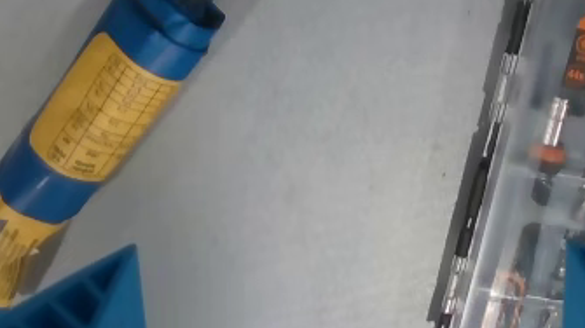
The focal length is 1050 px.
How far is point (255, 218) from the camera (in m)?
0.414
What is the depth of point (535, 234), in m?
0.401
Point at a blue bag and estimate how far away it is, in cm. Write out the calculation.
Pixel: (79, 145)
Edge pixels: (40, 108), (117, 168)
Size in the image = √((117 − 40)² + (168 − 108)²) = 98 px
Physical size ≈ 3.3 cm
Depth = focal length × physical size / size in the image = 1050 × 3.3 / 98 = 35.4 cm
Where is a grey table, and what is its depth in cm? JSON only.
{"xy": [322, 89], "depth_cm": 39.0}
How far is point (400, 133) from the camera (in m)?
0.399
